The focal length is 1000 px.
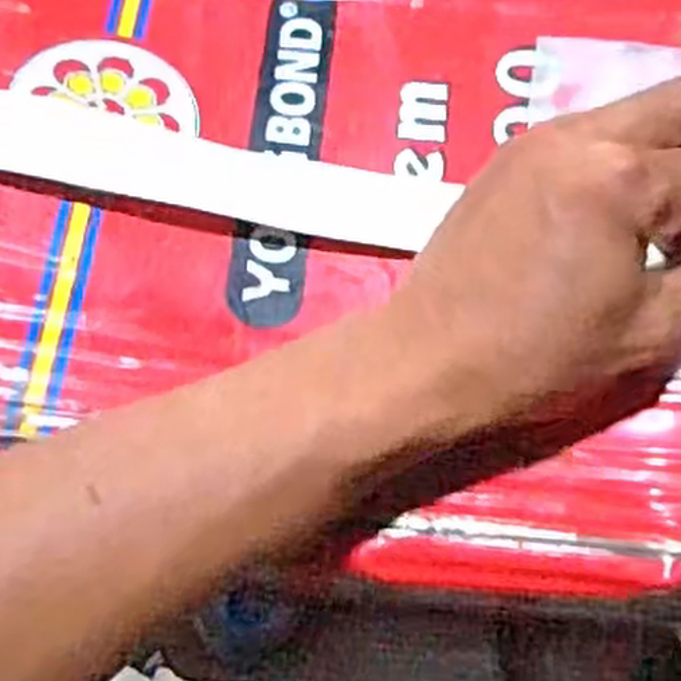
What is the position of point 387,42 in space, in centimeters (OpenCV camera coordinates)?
(1.8, -11.5, 37.6)

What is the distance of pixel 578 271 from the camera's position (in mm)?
276

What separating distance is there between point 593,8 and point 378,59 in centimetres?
8.7

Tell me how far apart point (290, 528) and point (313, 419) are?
0.029m

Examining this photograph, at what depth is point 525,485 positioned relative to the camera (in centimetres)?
32.1

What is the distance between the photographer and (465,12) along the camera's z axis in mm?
380

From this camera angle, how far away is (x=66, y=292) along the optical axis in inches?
12.82

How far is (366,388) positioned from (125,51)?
175 millimetres

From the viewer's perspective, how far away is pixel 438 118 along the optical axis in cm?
36.8

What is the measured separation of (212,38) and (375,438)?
184 millimetres

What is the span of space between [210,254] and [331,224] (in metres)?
0.044

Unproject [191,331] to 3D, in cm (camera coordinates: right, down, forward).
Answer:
(-4.9, -0.4, 33.1)

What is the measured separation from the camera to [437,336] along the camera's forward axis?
0.926 feet

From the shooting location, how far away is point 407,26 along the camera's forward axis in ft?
1.242

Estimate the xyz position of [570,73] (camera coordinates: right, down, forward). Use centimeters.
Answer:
(8.7, -10.2, 37.3)

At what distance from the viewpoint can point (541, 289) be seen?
0.278 meters

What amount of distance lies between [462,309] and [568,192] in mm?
44

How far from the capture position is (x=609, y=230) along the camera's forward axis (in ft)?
0.900
